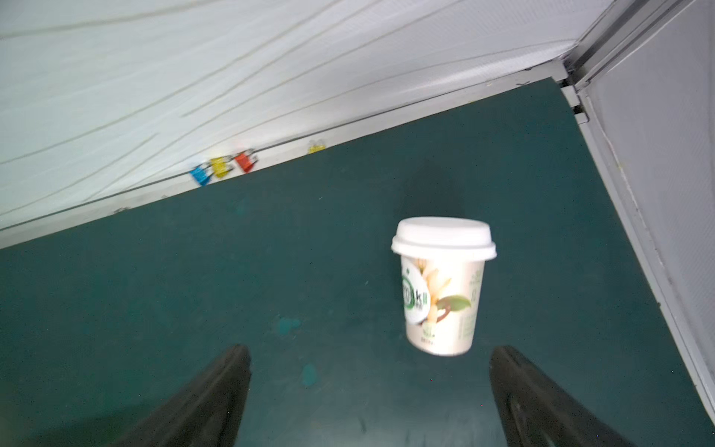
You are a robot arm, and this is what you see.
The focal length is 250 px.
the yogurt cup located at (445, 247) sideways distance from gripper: right by 5.0 cm
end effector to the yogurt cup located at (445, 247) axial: 7.4 cm
